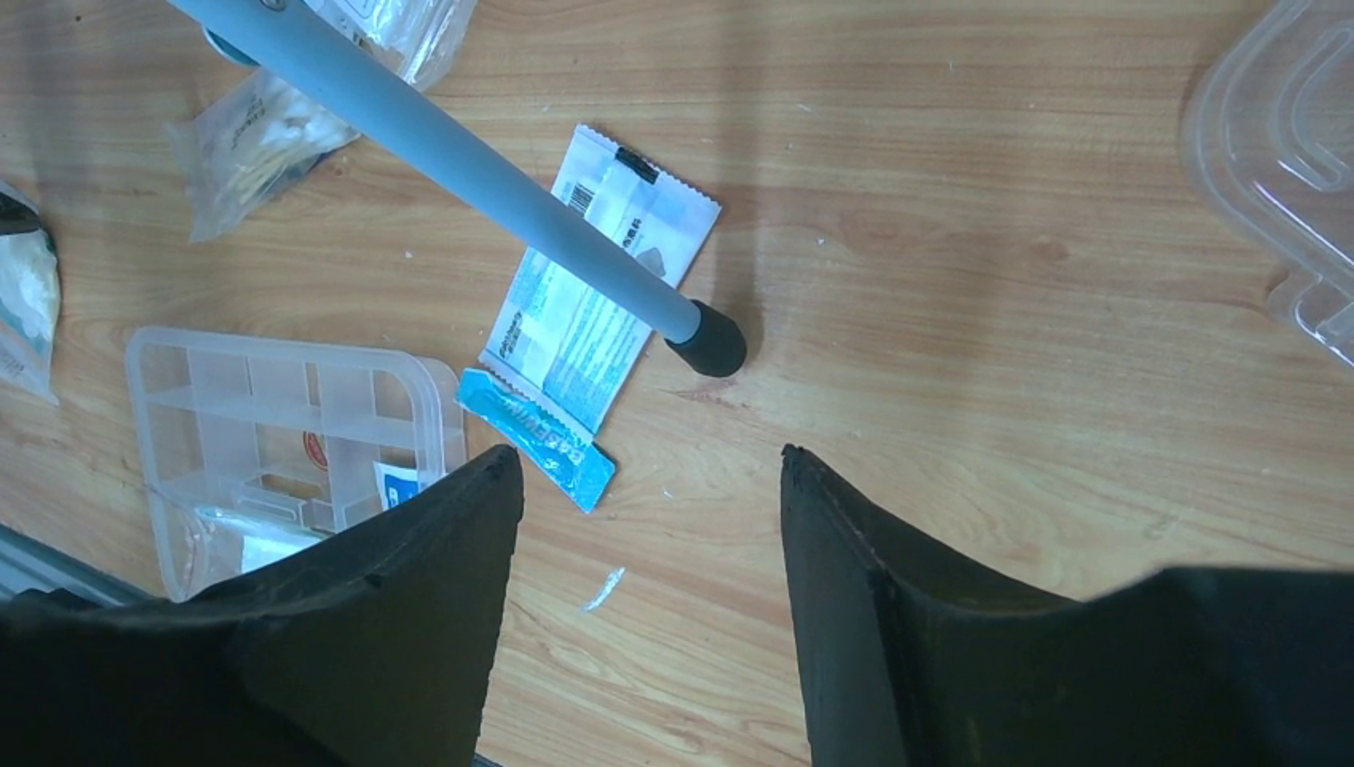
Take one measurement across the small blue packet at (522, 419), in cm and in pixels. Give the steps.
Actual span ≈ 7.3 cm
Edge pixels: (467, 371), (605, 492)
Apparent span = sqrt((605 - 467)^2 + (492 - 371)^2) = 184 px
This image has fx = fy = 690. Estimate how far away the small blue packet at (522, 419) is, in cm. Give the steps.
Depth = focal length * actual span / apparent span = 690 * 7.3 / 184 = 27.4 cm
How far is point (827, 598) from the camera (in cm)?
9.6
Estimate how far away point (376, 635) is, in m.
0.08
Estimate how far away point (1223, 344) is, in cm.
17.5
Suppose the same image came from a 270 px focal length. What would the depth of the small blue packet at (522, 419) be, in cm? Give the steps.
Depth = focal length * actual span / apparent span = 270 * 7.3 / 184 = 10.7 cm
